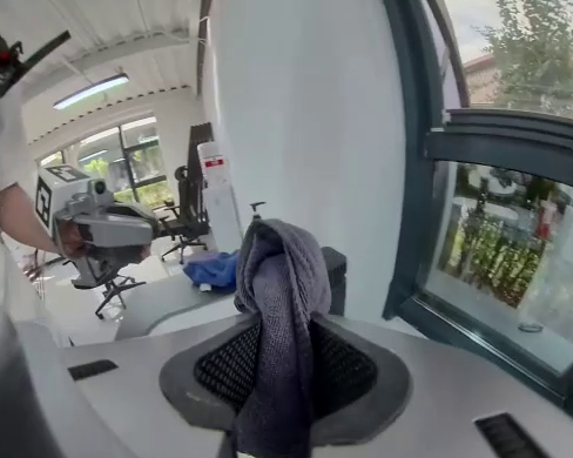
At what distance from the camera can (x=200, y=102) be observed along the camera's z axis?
2938 millimetres

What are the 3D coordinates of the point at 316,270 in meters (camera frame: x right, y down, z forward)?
(0.019, 0.026, 0.109)

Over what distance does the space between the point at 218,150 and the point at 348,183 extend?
66.36 inches

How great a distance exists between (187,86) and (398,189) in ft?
13.983

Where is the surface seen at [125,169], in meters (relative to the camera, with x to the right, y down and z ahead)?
(-3.673, -1.346, 3.102)

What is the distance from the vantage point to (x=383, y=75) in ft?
0.982

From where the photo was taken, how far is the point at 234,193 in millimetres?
1801

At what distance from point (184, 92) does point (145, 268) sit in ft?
11.092

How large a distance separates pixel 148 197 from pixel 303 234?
469.8cm

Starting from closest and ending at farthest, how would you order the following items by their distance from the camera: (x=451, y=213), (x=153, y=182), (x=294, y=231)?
1. (x=294, y=231)
2. (x=451, y=213)
3. (x=153, y=182)

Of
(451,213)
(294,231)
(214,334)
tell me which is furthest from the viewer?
(451,213)

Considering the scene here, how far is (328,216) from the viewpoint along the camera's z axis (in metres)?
0.422

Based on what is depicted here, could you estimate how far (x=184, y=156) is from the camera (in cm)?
317.4

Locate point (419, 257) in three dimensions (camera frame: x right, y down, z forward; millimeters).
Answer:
(474, 103, 542)

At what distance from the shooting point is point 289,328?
0.093 meters

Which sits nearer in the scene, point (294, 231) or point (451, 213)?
point (294, 231)

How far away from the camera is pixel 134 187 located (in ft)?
10.847

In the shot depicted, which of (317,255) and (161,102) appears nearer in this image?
(317,255)

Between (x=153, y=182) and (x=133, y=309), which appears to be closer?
(x=133, y=309)

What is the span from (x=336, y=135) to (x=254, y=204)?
25.2cm

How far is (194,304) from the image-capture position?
39.6 cm

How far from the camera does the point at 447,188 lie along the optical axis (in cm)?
48.0

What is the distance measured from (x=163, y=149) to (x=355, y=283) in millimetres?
4090
